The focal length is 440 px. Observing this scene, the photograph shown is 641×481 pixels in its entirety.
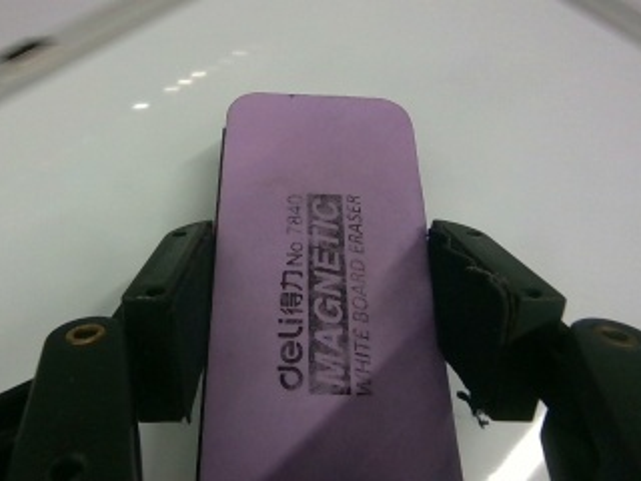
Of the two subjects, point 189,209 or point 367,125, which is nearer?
point 367,125

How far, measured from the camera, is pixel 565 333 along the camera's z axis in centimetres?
7.1

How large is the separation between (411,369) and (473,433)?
4.9 centimetres

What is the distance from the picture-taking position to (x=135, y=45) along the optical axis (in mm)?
160

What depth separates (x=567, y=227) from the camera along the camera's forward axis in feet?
0.485

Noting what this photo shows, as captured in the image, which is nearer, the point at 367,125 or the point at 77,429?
the point at 77,429

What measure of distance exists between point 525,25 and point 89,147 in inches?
7.02

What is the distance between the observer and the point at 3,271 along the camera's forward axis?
120 mm

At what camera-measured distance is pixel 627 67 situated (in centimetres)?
18.2

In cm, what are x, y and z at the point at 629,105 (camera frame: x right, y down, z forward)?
(11.6, -5.1, 17.4)

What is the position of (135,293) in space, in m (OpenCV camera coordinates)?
(-0.030, 0.008, 0.067)

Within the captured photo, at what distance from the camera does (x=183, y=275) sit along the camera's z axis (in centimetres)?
7.3

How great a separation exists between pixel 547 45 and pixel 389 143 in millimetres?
122

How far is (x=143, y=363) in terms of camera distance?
6.8cm

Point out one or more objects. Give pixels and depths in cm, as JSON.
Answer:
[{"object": "purple magnetic whiteboard eraser", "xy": [321, 291], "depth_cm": 8.7}]

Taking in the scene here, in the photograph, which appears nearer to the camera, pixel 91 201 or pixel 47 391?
pixel 47 391

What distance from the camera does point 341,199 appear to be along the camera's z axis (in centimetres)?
9.7

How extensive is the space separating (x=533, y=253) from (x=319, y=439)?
9.9 centimetres
